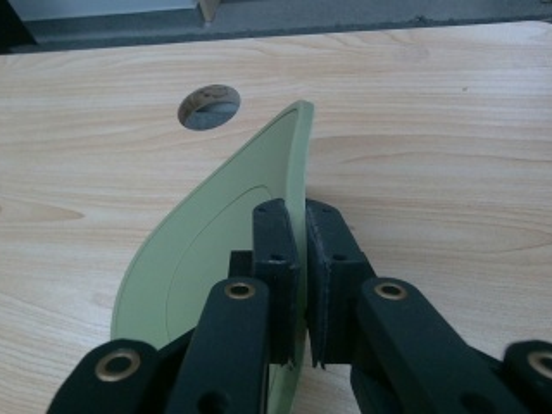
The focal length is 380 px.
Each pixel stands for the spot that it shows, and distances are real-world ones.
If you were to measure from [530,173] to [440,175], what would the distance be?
0.150 ft

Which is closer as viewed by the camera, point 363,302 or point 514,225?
point 363,302

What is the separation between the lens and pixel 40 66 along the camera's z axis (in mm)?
362

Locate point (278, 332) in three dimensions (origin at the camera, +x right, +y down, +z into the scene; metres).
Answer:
(0.000, 0.026, 0.078)

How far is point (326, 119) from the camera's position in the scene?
25.6cm

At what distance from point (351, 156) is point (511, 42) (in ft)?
0.49

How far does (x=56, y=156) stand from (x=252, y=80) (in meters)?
0.17

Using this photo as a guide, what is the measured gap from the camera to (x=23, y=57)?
378mm

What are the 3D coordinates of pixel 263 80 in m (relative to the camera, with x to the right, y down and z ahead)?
(-0.010, -0.099, 0.291)

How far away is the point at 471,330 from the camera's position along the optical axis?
0.17m

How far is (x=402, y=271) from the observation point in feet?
0.63

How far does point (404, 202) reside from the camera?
8.34 inches

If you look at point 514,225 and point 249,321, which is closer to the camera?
point 249,321

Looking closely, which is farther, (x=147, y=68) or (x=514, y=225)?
(x=147, y=68)

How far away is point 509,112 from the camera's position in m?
0.23

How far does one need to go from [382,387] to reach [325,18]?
1438 mm

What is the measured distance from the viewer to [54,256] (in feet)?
0.76
